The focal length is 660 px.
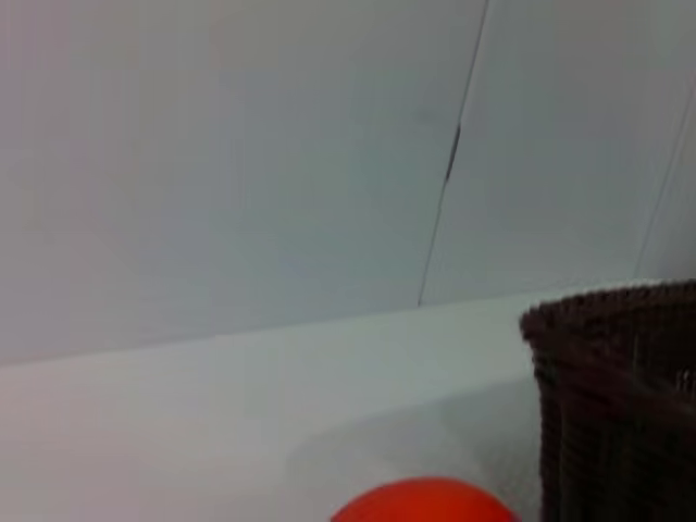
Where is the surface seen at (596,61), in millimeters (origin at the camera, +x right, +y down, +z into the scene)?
(242, -192, 632)

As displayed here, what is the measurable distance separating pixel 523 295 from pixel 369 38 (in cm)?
34.2

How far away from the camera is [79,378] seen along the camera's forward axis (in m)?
0.458

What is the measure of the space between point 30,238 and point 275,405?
19.5 centimetres

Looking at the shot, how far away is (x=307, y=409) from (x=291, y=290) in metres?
0.119

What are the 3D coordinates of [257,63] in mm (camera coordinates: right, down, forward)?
(-58, -140, 463)

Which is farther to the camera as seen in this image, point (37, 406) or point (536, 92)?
point (536, 92)

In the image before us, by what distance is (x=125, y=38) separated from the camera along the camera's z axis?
16.35 inches

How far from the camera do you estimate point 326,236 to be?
54.9 cm

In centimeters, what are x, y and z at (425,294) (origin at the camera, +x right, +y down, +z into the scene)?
(8.1, 2.9, 63.3)

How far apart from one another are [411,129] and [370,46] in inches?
3.18

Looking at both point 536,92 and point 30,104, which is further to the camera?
point 536,92

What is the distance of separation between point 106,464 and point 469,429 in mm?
246

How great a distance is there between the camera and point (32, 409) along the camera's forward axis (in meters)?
0.420

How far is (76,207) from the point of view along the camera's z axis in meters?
0.438

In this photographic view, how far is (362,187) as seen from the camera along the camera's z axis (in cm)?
54.8

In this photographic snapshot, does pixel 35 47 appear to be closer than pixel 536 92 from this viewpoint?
Yes

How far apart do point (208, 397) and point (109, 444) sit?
0.254 feet

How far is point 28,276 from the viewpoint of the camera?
439mm

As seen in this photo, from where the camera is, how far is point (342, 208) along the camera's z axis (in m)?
0.546

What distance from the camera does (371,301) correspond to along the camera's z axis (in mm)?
601
